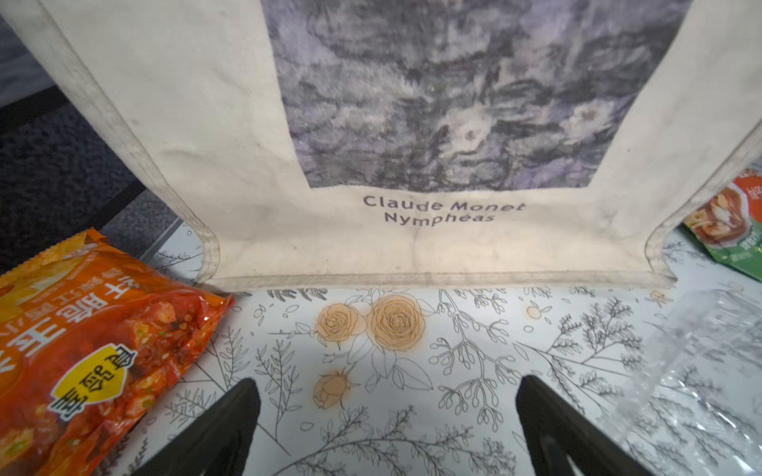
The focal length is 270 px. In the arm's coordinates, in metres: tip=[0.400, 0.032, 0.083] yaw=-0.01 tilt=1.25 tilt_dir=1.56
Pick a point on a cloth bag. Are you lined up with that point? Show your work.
Cloth bag: pixel (379, 142)
Going straight down, the gripper lands at: (386, 432)
Gap right in the image ≈ -0.002 m
Gap up in the image ≈ 0.094 m
Image right, in the arm's axes = (cos(yaw), sin(yaw)) = (cos(-0.01), sin(-0.01)) = (1.000, -0.010)
Image up, in the arm's axes = (-sin(yaw), cos(yaw)) = (0.010, 1.000)
Move = gap right × image right + gap up × image up = -0.002 × (1.000, -0.010) + 0.094 × (0.010, 1.000) = (-0.001, 0.094) m
Goal = tip + move = (0.400, 0.032) + (-0.001, 0.094) = (0.399, 0.126) m
Length of the move = √((-0.001)² + 0.094²) = 0.094 m
Lined up (within 0.02 m)? 0.094 ≥ 0.02, so no
